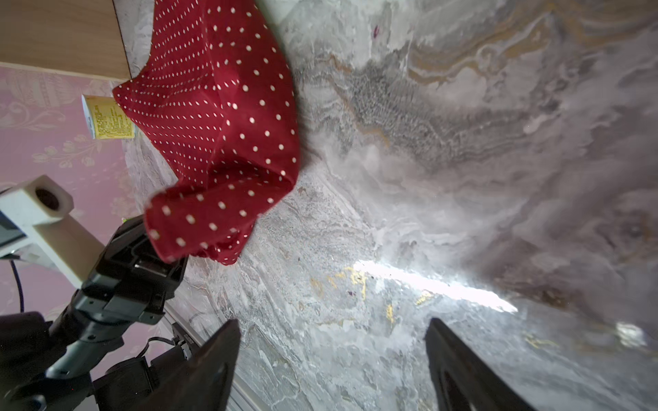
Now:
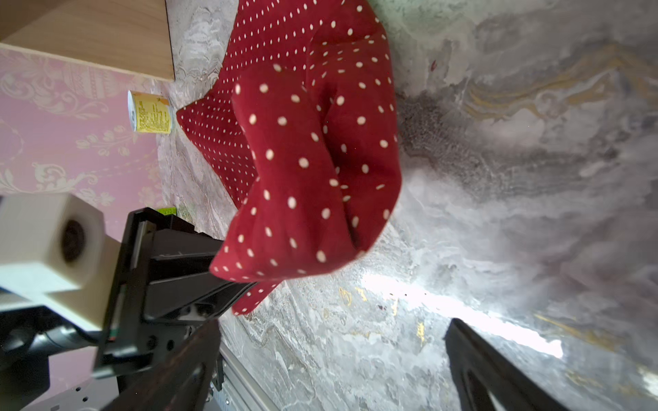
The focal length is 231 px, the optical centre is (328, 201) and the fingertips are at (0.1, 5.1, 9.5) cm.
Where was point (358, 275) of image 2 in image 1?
[326, 263]
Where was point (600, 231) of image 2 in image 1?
[547, 189]
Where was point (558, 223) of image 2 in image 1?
[508, 185]
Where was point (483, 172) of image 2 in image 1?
[432, 141]
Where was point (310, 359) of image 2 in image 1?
[292, 354]
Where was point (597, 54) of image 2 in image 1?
[530, 0]
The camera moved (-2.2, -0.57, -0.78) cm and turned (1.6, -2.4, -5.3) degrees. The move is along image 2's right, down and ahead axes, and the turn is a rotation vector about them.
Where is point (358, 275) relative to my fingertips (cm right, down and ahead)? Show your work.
In image 1: (326, 263)
Lens distortion: small
With the camera's turn undone = (326, 263) rotated by (-1.6, 2.4, 5.3) degrees = (330, 270)
Shift in x = 330 − 358 = -28 px
Pixels from centre = 330 − 328 = 2 px
Depth = (focal length × move right − pixels from centre × move ahead) / shift = (231 × (-2.2) − 2 × (-0.78)) / (-28) = (-508.2 − (-1.56)) / (-28) = -506.64 / (-28) = 18.1 cm
Right of the camera ≈ 2.3 cm
Down from the camera ≈ 5.4 cm
Offset = (right, down, depth) − fingertips = (2.3, 5.4, 18.1) − (0.1, 5.1, 9.5) = (2.2, 0.3, 8.6) cm
Between the fingers? no
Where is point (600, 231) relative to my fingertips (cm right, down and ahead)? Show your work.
In image 1: (547, 189)
Lens distortion: small
With the camera's turn undone = (547, 189) rotated by (-1.6, 2.4, 5.3) degrees = (566, 217)
Shift in x = 566 − 600 = -34 px
Pixels from centre = 566 − 328 = 238 px
Depth = (focal length × move right − pixels from centre × move ahead) / shift = (231 × (-2.2) − 238 × (-0.78)) / (-34) = (-508.2 − (-185.64)) / (-34) = -322.56 / (-34) = 9.5 cm
Right of the camera = (x − centre x) × depth / focal length = (600 − 328) × 9.5 / 231 = 11.2 cm
Down from the camera = (y − centre y) × depth / focal length = (231 − 201) × 9.5 / 231 = 1.2 cm
Offset = (right, down, depth) − fingertips = (11.2, 1.2, 9.5) − (0.1, 5.1, 9.5) = (11.1, -3.9, 0.0) cm
Between the fingers? no
